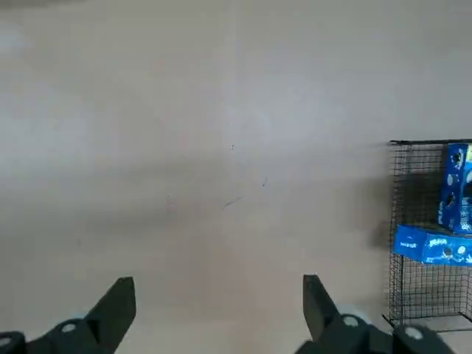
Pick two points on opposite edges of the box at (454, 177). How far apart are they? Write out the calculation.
Real size ≈ 17.4 cm
Endpoints: (454, 144), (454, 232)
Size in the image = 232 - 144 = 88 px
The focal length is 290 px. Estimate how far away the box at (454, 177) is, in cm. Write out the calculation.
Distance = focal length · real size / size in the image = 290 · 17.4 / 88 = 57.3 cm
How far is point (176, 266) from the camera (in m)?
0.606
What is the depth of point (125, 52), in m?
0.544
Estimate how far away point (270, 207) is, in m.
0.595
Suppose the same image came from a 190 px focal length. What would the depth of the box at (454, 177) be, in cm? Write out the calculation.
Distance = focal length · real size / size in the image = 190 · 17.4 / 88 = 37.6 cm
